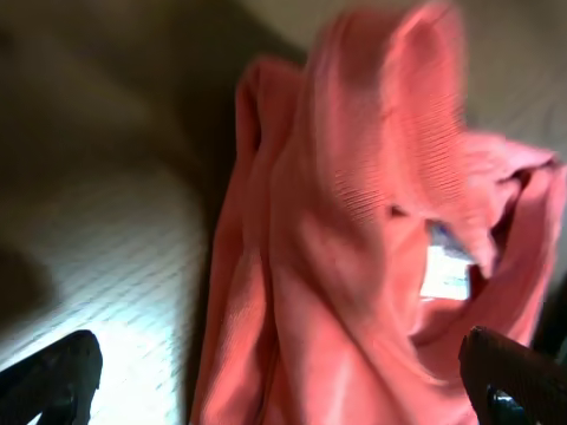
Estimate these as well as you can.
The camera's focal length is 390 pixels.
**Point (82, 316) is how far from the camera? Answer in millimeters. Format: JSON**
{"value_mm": 115}

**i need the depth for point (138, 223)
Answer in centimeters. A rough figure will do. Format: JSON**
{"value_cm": 12}

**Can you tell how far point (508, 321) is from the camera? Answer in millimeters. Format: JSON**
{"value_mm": 158}

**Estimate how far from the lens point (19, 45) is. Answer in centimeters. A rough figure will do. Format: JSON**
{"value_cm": 10}

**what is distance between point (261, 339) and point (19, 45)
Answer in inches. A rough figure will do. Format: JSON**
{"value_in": 4}

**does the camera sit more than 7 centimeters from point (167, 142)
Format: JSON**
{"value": true}

